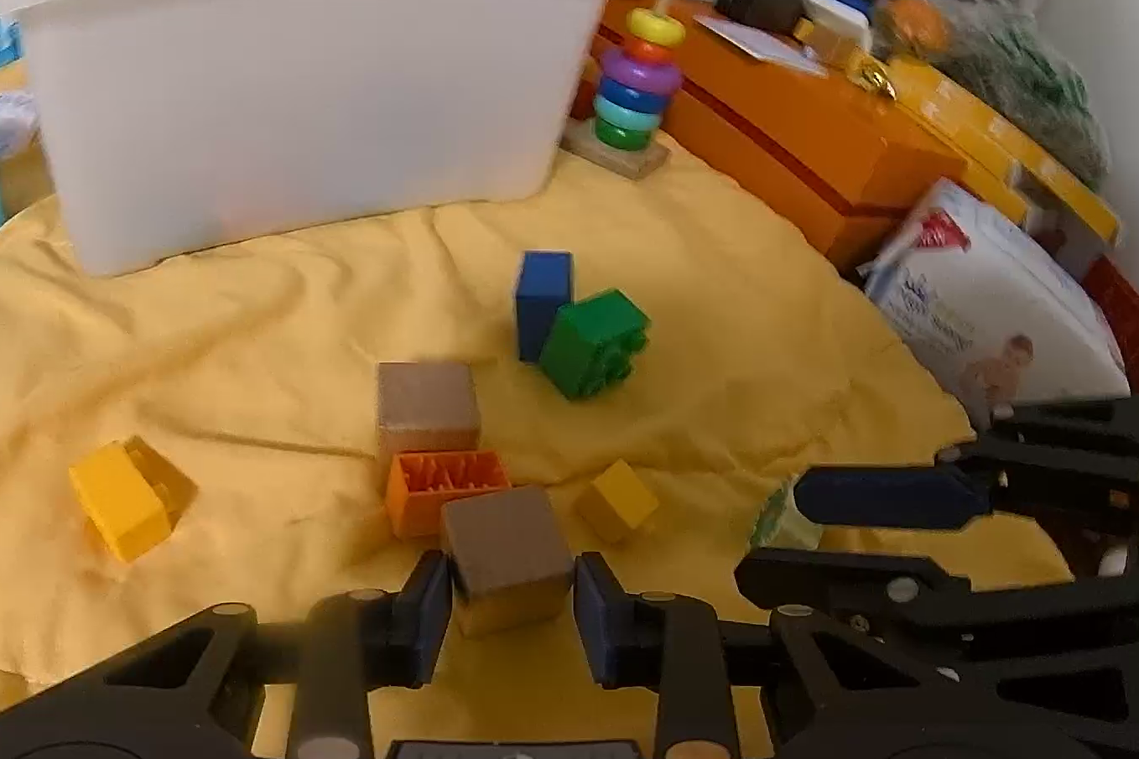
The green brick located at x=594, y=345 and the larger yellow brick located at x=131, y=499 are 15 centimeters apart.
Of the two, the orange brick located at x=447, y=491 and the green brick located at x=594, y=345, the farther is the green brick.
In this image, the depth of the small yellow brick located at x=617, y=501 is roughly 18 centimeters.
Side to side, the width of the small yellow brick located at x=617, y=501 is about 2 centimeters.
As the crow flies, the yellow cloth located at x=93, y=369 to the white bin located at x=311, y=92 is 13 centimeters.
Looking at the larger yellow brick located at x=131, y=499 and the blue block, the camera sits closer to the larger yellow brick.
